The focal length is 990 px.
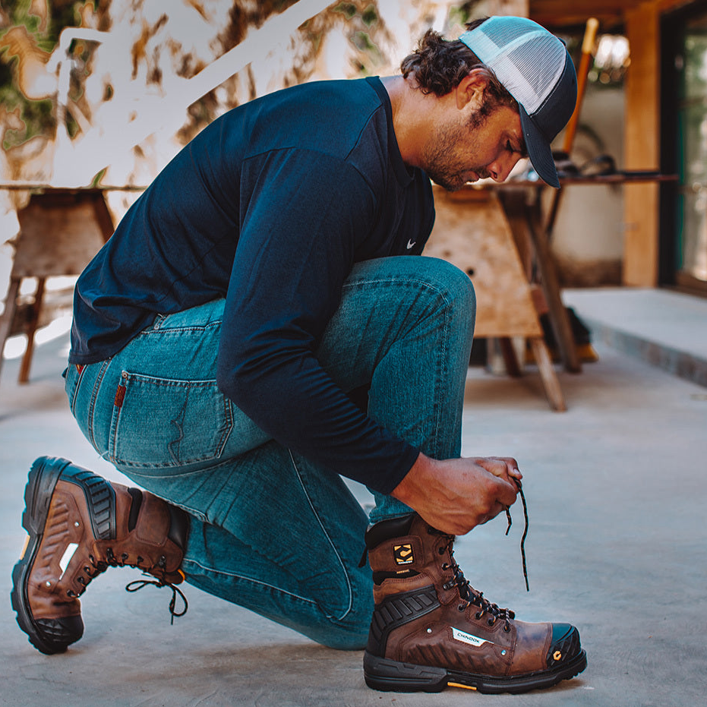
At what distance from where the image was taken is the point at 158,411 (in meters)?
1.42

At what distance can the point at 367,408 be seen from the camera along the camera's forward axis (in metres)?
1.53

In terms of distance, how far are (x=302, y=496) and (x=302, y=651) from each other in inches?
10.8

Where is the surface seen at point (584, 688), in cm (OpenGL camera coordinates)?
(34, -49, -145)

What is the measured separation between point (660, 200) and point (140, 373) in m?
6.93

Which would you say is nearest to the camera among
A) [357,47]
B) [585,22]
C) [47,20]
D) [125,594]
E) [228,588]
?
[228,588]

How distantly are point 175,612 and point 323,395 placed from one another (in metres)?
0.75

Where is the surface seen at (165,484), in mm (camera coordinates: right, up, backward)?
(-290, -201, -1517)

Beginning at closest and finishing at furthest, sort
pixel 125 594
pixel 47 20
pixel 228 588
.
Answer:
pixel 228 588 → pixel 125 594 → pixel 47 20

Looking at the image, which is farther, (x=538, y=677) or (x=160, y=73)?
(x=160, y=73)

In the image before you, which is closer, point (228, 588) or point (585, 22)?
point (228, 588)

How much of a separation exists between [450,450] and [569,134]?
348cm

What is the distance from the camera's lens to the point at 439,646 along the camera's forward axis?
4.71 ft

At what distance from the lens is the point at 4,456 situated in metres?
3.01

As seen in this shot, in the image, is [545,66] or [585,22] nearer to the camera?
[545,66]

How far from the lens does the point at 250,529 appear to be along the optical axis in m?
1.53

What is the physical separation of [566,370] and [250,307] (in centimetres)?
341

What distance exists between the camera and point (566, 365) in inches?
174

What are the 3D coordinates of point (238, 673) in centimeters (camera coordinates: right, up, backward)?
(-18, -49, -151)

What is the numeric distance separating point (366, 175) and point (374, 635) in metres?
0.67

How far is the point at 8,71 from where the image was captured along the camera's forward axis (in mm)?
6284

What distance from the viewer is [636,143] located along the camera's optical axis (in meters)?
7.81

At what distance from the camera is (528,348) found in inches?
182
